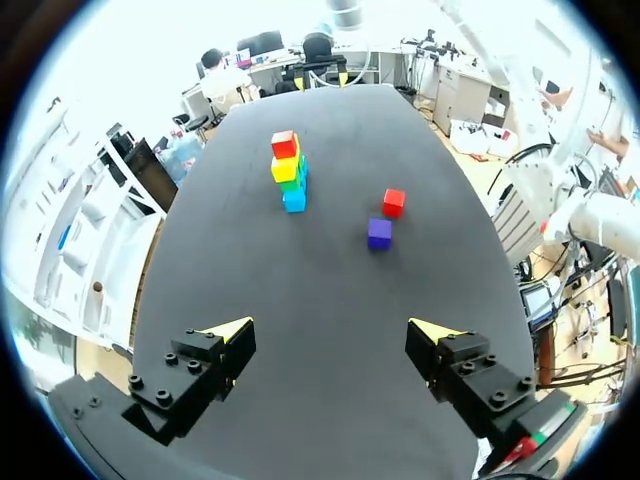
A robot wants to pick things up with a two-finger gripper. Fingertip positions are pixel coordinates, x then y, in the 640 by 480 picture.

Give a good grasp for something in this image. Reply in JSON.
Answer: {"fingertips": [[377, 203], [408, 211]]}

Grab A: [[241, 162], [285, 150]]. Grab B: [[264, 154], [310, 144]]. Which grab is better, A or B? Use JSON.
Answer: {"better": "B", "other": "finger_hits_object"}

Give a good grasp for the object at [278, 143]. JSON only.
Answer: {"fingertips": [[268, 158], [304, 153]]}

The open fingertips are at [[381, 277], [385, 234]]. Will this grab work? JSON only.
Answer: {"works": false, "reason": "finger_hits_object"}

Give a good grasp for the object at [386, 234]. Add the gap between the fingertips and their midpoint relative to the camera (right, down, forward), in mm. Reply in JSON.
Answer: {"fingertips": [[361, 235], [396, 239]], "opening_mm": 52, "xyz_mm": [70, -10, 296]}

